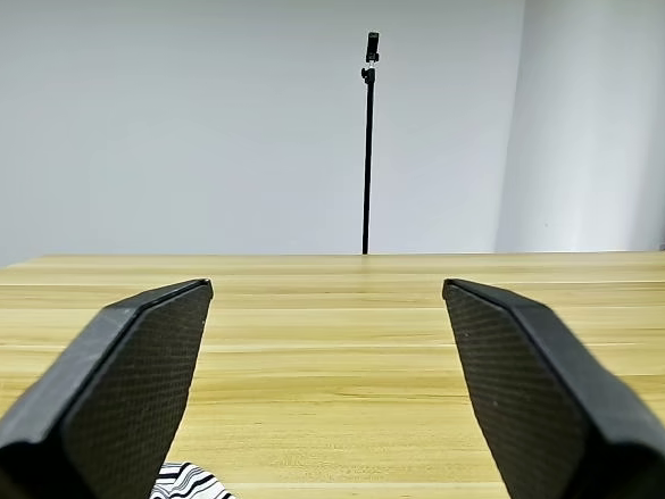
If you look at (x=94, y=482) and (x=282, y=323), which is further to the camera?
(x=282, y=323)

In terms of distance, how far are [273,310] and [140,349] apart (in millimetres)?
514

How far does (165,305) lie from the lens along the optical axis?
0.244ft

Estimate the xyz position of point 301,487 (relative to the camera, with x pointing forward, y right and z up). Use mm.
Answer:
(238, -22, -169)

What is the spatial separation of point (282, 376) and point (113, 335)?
34.1 centimetres

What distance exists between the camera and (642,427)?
4.7 centimetres

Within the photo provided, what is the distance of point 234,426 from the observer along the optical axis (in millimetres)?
301

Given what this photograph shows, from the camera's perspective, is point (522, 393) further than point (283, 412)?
No

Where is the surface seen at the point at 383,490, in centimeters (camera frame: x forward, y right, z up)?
(23.5, 3.6, -16.9)

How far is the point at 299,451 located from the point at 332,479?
0.038 meters

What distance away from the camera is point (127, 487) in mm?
62

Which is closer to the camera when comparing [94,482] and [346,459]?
[94,482]

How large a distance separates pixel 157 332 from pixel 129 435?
0.019 metres

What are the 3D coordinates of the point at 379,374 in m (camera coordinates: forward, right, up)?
(0.381, 0.052, -0.141)

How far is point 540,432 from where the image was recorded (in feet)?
0.194

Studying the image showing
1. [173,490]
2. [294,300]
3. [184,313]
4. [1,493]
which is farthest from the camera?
[294,300]

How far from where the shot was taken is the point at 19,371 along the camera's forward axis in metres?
0.382

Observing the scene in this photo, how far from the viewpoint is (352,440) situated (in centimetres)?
28.2

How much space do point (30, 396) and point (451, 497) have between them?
263 millimetres

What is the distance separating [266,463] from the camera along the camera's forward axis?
26.0 cm

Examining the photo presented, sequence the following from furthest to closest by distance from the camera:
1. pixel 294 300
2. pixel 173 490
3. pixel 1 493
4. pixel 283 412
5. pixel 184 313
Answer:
pixel 294 300 > pixel 283 412 > pixel 173 490 > pixel 184 313 > pixel 1 493

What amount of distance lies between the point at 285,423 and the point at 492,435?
0.873ft

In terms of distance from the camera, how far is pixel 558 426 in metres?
0.055
